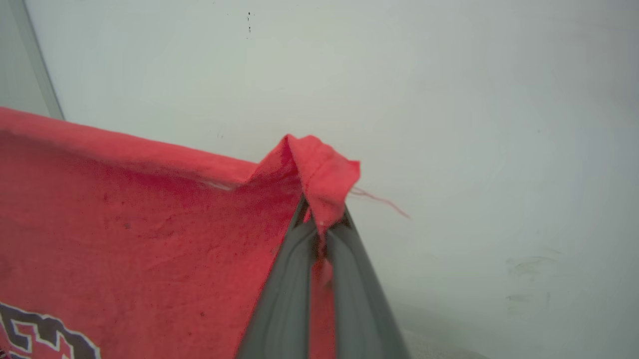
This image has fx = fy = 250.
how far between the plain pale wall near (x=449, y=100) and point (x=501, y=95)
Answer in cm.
8.3
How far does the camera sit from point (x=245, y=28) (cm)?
49.8
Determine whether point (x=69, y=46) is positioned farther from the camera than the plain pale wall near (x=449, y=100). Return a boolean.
true
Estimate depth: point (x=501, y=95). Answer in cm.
40.7
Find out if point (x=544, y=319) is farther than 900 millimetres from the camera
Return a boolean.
false
